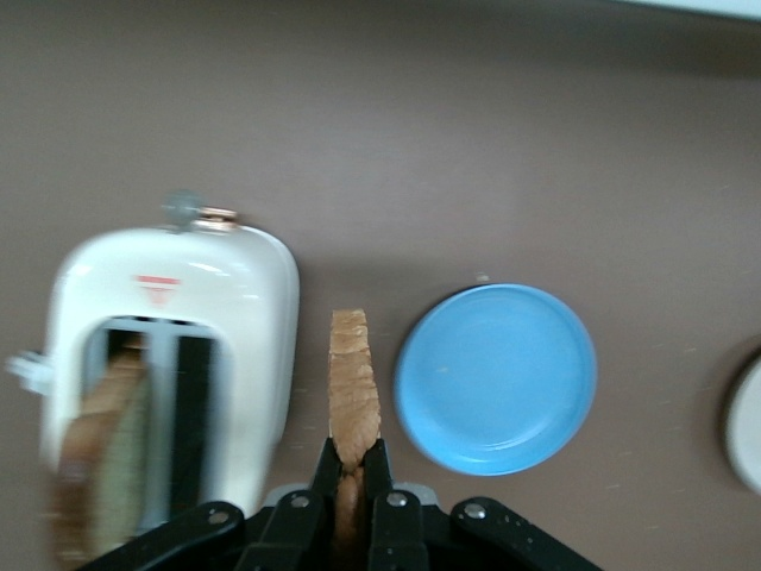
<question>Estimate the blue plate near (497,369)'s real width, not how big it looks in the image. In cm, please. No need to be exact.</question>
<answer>Approximately 20 cm.</answer>
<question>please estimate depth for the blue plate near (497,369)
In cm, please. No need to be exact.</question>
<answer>Approximately 47 cm.</answer>
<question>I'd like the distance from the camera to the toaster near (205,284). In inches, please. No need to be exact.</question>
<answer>Approximately 11 in.</answer>
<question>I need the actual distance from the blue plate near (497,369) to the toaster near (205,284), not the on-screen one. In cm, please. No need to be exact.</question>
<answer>Approximately 31 cm.</answer>
